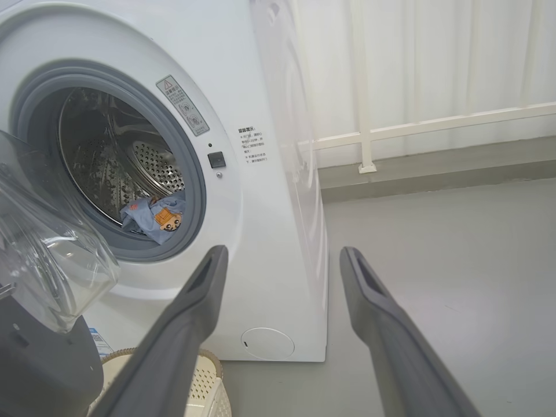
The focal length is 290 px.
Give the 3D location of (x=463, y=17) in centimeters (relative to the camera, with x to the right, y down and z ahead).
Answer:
(60.5, -62.7, 90.7)

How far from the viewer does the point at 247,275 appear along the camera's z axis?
17.66 inches

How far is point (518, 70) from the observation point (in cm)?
95.8

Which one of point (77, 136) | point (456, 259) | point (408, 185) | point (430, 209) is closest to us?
point (77, 136)

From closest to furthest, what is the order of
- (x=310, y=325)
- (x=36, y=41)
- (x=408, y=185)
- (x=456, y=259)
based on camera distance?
(x=36, y=41) → (x=310, y=325) → (x=456, y=259) → (x=408, y=185)

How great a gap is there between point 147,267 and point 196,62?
363 mm

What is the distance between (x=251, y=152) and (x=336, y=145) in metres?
0.83

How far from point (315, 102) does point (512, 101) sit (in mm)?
712

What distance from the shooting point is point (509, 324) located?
0.53m

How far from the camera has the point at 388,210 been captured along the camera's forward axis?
1029 mm

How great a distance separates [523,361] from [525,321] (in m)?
0.10

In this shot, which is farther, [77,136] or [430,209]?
[430,209]

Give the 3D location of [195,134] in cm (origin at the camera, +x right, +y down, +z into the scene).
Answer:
(-10.9, -9.8, 37.0)

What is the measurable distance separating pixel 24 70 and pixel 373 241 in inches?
34.34

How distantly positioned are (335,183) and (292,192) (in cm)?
75.9

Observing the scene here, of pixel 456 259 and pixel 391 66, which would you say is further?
pixel 391 66

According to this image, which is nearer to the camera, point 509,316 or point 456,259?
point 509,316

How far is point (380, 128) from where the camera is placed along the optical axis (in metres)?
1.11

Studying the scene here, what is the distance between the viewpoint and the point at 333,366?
1.760ft

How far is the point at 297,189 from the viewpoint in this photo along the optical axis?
1.425ft

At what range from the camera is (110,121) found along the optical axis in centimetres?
66.9

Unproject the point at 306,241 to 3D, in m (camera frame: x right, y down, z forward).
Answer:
(0.043, 0.052, 0.446)

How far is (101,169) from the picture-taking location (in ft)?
2.17
